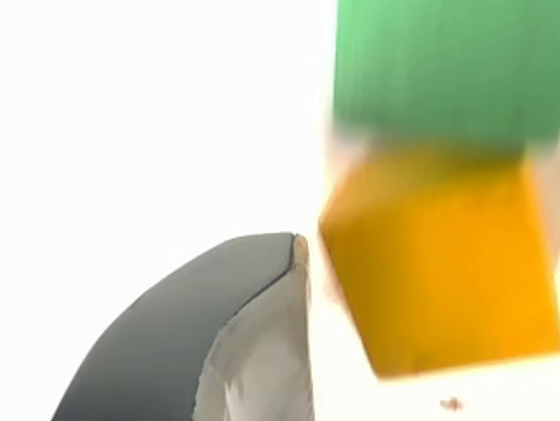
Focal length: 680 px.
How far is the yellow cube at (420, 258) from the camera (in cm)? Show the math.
Physical size ≈ 3.8 cm
Opposite edges: (336, 273), (544, 238)
Apparent size = √((544 − 336)² + (273 − 238)²) = 211 px
Depth = focal length × physical size ÷ apparent size = 680 × 3.8 ÷ 211 = 12.2 cm
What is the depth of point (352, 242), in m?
0.13
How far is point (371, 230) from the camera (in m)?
0.13
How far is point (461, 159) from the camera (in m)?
0.12
